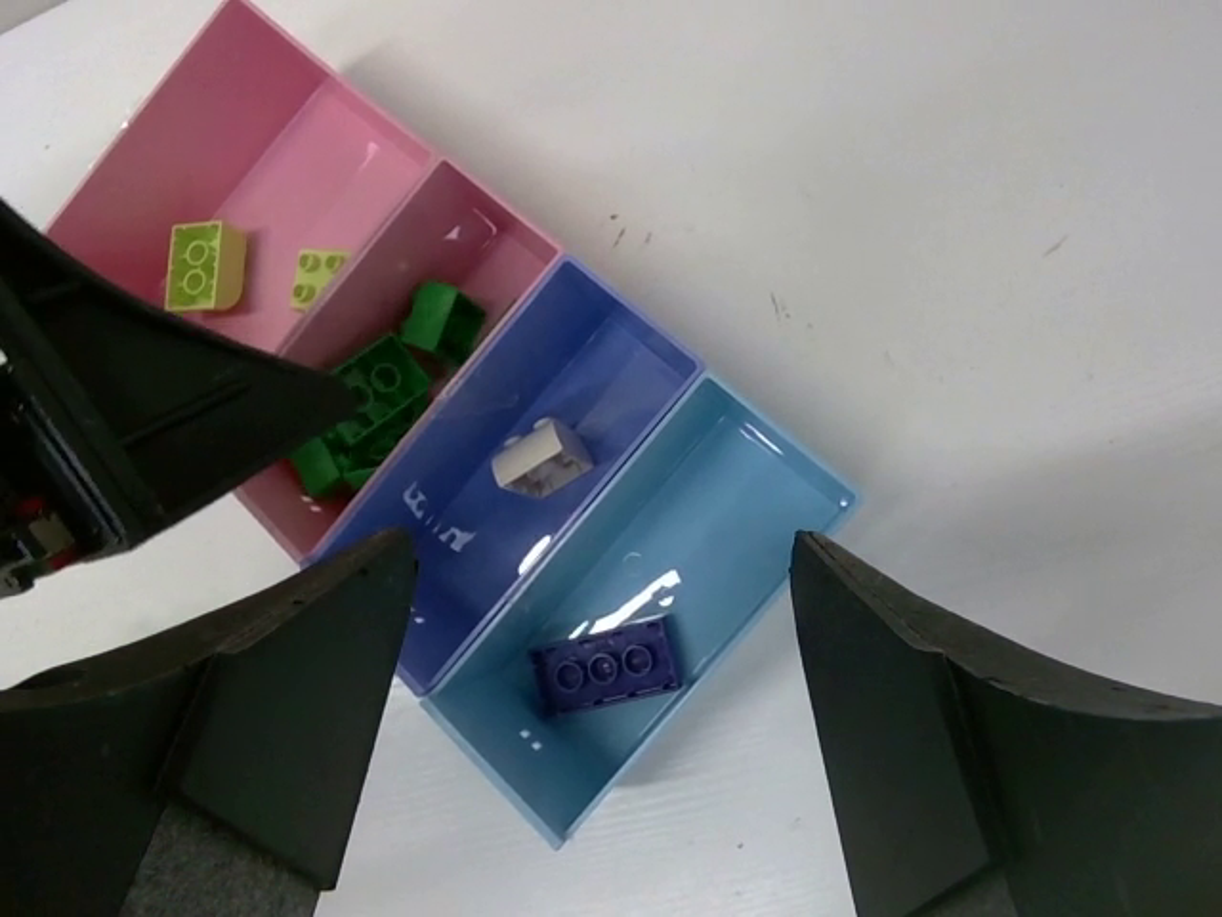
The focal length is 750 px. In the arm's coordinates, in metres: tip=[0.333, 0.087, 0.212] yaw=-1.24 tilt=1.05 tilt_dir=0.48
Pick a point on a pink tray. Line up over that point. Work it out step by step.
Pink tray: pixel (252, 138)
Spot straight below the gripper: (726, 564)
Gap right in the picture ≈ -0.251 m
Gap up in the picture ≈ 0.228 m
Picture right, in the arm's axes = (cos(yaw), sin(yaw)) = (cos(-1.24), sin(-1.24)) = (0.325, -0.946)
Picture up, in the arm's axes = (-sin(yaw), cos(yaw)) = (0.946, 0.325)
Move = gap right × picture right + gap up × picture up = -0.251 × (0.325, -0.946) + 0.228 × (0.946, 0.325) = (0.134, 0.312) m
Target = tip + move = (0.333, 0.087) + (0.134, 0.312) = (0.467, 0.399) m
Distance to move = √(0.134² + 0.312²) = 0.340 m
Lined up to begin with (within 0.02 m)? 0.340 ≥ 0.02, so no
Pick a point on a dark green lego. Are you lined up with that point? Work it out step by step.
Dark green lego: pixel (443, 325)
Spot straight below the gripper: (726, 564)
Gap right in the picture ≈ -0.122 m
Gap up in the picture ≈ 0.106 m
Picture right, in the arm's axes = (cos(yaw), sin(yaw)) = (cos(-1.24), sin(-1.24)) = (0.325, -0.946)
Picture up, in the arm's axes = (-sin(yaw), cos(yaw)) = (0.946, 0.325)
Move = gap right × picture right + gap up × picture up = -0.122 × (0.325, -0.946) + 0.106 × (0.946, 0.325) = (0.061, 0.150) m
Target = tip + move = (0.333, 0.087) + (0.061, 0.150) = (0.394, 0.237) m
Distance to move = √(0.061² + 0.150²) = 0.162 m
Lined up (within 0.02 m)? 0.162 ≥ 0.02, so no
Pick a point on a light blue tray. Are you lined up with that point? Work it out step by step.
Light blue tray: pixel (684, 539)
Spot straight below the gripper: (726, 564)
Gap right in the picture ≈ -0.019 m
Gap up in the picture ≈ 0.012 m
Picture right, in the arm's axes = (cos(yaw), sin(yaw)) = (cos(-1.24), sin(-1.24)) = (0.325, -0.946)
Picture up, in the arm's axes = (-sin(yaw), cos(yaw)) = (0.946, 0.325)
Move = gap right × picture right + gap up × picture up = -0.019 × (0.325, -0.946) + 0.012 × (0.946, 0.325) = (0.005, 0.022) m
Target = tip + move = (0.333, 0.087) + (0.005, 0.022) = (0.338, 0.109) m
Distance to move = √(0.005² + 0.022²) = 0.023 m
Lined up (within 0.02 m)? 0.023 ≥ 0.02, so no
